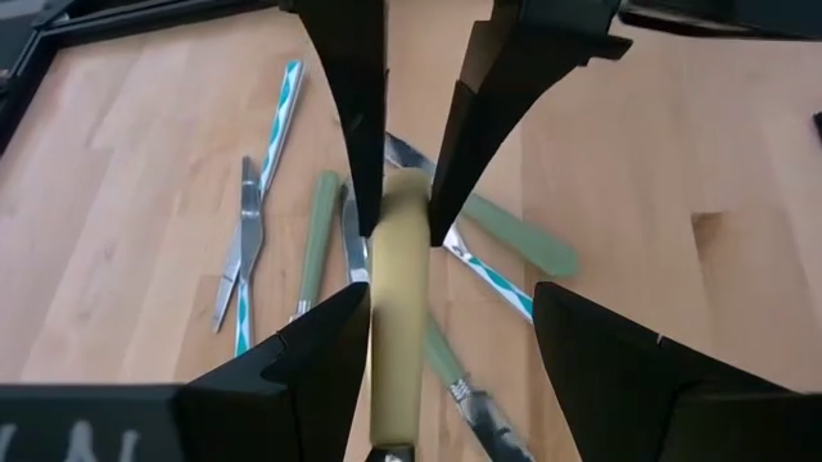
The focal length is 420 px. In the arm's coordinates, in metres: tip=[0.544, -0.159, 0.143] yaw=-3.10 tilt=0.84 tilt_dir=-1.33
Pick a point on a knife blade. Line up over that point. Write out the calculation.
Knife blade: at (492, 429)
Going straight down, the gripper lands at: (489, 381)
Offset right in the image: about 0.000 m
Offset up in the image: about -0.024 m
Image right, in the arm's axes = (cos(yaw), sin(yaw)) = (cos(-3.10), sin(-3.10)) = (-0.999, -0.042)
Image up, in the arm's axes = (-sin(yaw), cos(yaw)) = (0.042, -0.999)
Move = offset right * image right + offset up * image up = 0.000 * (-0.999, -0.042) + (-0.024) * (0.042, -0.999) = (-0.001, 0.024) m
Target = tip + move = (0.544, -0.159) + (-0.001, 0.024) = (0.543, -0.135) m
Length of the move = sqrt((-0.001)^2 + 0.024^2) = 0.024 m
Lined up before the move (within 0.02 m)? 0.024 >= 0.02, so no
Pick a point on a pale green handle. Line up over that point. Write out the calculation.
Pale green handle: at (329, 180)
Going straight down, the gripper lands at: (489, 381)
Offset right in the image: about -0.105 m
Offset up in the image: about 0.144 m
Image right, in the arm's axes = (cos(yaw), sin(yaw)) = (cos(-3.10), sin(-3.10)) = (-0.999, -0.042)
Image up, in the arm's axes = (-sin(yaw), cos(yaw)) = (0.042, -0.999)
Move = offset right * image right + offset up * image up = -0.105 * (-0.999, -0.042) + 0.144 * (0.042, -0.999) = (0.111, -0.139) m
Target = tip + move = (0.544, -0.159) + (0.111, -0.139) = (0.655, -0.298) m
Length of the move = sqrt(0.111^2 + (-0.139)^2) = 0.178 m
Lined up before the move (within 0.02 m)? 0.178 >= 0.02, so no
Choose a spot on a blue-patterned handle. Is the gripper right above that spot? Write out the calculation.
Blue-patterned handle: at (292, 77)
Going straight down, the gripper lands at: (489, 381)
Offset right in the image: about -0.150 m
Offset up in the image: about 0.257 m
Image right, in the arm's axes = (cos(yaw), sin(yaw)) = (cos(-3.10), sin(-3.10)) = (-0.999, -0.042)
Image up, in the arm's axes = (-sin(yaw), cos(yaw)) = (0.042, -0.999)
Move = offset right * image right + offset up * image up = -0.150 * (-0.999, -0.042) + 0.257 * (0.042, -0.999) = (0.161, -0.250) m
Target = tip + move = (0.544, -0.159) + (0.161, -0.250) = (0.705, -0.409) m
Length of the move = sqrt(0.161^2 + (-0.250)^2) = 0.297 m
Lined up (within 0.02 m)? 0.297 >= 0.02, so no
